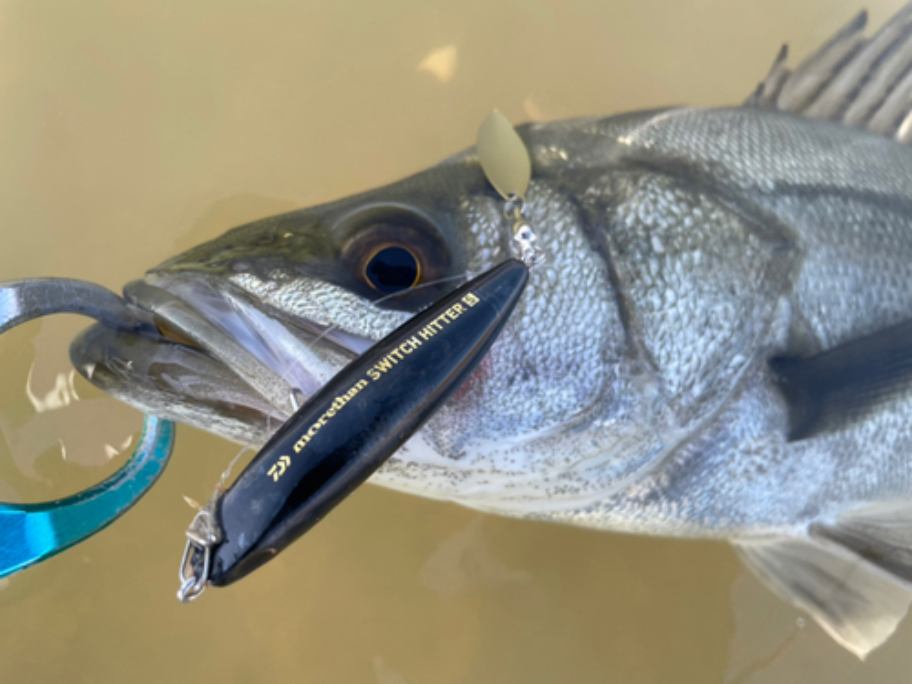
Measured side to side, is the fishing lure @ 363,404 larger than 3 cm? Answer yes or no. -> No
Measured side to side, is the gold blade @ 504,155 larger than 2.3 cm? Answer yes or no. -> No
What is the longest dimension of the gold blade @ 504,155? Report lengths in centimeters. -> 2.1
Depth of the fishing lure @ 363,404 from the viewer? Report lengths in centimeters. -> 11.3
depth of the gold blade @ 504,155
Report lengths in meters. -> 0.156
